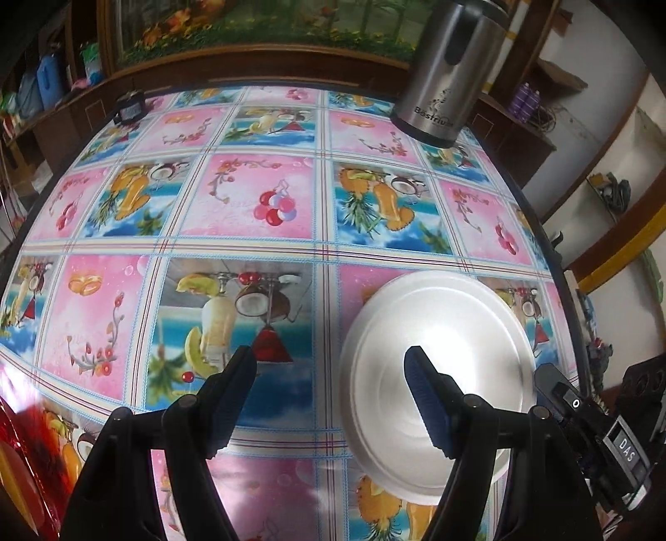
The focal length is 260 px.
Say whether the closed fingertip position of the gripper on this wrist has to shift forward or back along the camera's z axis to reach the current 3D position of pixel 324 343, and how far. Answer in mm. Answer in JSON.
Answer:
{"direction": "forward", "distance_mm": 50}

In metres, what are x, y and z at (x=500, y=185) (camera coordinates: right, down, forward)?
(0.298, -0.169, 0.351)

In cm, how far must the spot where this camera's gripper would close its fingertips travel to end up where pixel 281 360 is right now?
5.5

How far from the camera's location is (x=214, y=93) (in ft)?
1.139

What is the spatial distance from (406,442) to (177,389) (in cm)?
15.9

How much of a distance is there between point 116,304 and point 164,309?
53 millimetres

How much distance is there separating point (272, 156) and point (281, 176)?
41 millimetres

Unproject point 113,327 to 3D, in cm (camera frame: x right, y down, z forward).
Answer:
(-17.7, 3.7, 15.2)

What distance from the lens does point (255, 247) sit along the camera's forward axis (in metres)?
0.208

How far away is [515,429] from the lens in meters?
0.059

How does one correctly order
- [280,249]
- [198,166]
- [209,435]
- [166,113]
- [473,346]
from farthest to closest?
1. [166,113]
2. [198,166]
3. [280,249]
4. [473,346]
5. [209,435]

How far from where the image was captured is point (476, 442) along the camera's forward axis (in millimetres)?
53

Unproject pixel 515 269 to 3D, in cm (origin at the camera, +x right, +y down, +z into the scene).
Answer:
(23.0, -1.6, 25.7)

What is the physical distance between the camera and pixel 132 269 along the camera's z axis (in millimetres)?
177

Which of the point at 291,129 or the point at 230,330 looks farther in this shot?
the point at 291,129

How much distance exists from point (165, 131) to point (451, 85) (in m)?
0.433

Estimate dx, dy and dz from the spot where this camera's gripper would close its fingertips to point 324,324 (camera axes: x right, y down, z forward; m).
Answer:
(-0.004, -0.003, 0.057)

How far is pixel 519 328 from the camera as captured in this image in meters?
0.154

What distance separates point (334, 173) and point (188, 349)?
230 millimetres

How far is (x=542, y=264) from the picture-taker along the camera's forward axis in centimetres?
27.6

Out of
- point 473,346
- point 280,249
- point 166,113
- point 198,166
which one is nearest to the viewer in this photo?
point 473,346

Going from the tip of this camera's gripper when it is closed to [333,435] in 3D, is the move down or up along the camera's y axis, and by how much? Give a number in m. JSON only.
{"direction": "down", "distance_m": 0.068}

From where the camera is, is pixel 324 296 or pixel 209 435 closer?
pixel 209 435

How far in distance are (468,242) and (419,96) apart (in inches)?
9.68

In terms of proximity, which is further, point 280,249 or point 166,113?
point 166,113

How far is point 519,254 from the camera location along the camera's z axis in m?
0.273

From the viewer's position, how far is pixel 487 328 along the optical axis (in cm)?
16.4
